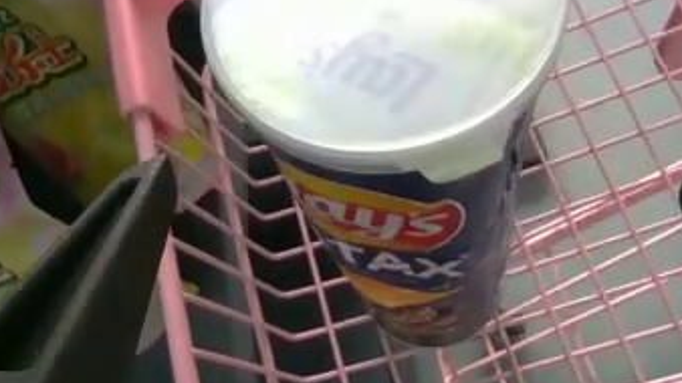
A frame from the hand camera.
(1) Depth comparison between the point at <348, 198> and the can at pixel <388, 63>: which is farther?
Solution: point at <348, 198>
(2) Depth comparison between the point at <136, 21> and the point at <342, 11>: which is farther?
Solution: point at <136, 21>
(3) Depth comparison between the point at <15, 381> and the point at <346, 132>: which is farther?
Solution: point at <346, 132>
(4) Depth comparison between the point at <680, 289> and the point at <15, 53>: which is farther?
Solution: point at <680, 289>
(5) Any idea how far the point at <15, 53> is from the can at pixel <388, 63> in cm? Leave out the unit.
Solution: 33.4
